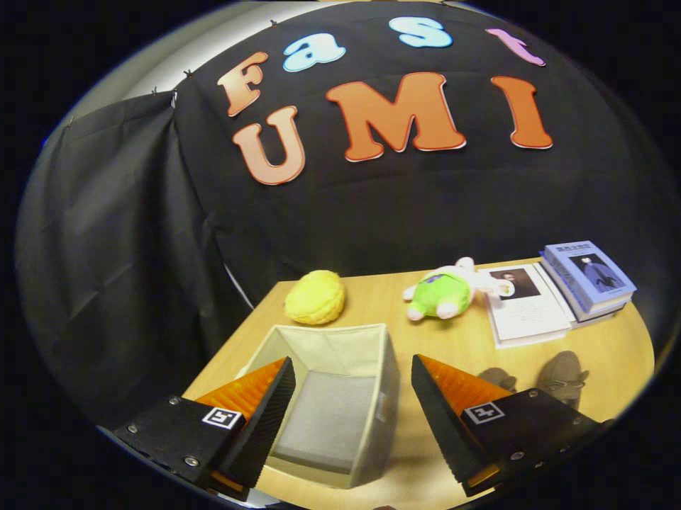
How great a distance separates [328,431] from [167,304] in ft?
2.836

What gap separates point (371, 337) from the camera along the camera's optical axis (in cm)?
31.1

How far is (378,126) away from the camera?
0.586 m

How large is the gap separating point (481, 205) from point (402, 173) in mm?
262

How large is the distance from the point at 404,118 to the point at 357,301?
62.6cm

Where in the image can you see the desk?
[430, 333]

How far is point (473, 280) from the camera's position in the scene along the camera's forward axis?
0.406 meters

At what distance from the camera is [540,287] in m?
0.384

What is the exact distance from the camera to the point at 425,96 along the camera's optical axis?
490 mm

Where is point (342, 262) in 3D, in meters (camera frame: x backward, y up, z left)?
(-0.853, -0.031, -0.009)

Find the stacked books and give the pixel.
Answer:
[587,280]

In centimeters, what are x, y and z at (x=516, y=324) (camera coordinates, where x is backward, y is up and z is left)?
(-33.1, -14.8, -33.3)

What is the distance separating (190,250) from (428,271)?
0.967 metres

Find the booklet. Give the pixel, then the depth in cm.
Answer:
(526,308), 35.4 cm

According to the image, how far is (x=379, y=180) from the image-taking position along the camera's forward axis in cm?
67.0

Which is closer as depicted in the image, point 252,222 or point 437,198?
point 437,198

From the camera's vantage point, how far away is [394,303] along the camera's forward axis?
575mm

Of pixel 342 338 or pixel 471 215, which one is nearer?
pixel 342 338

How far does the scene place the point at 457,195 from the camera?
605 millimetres
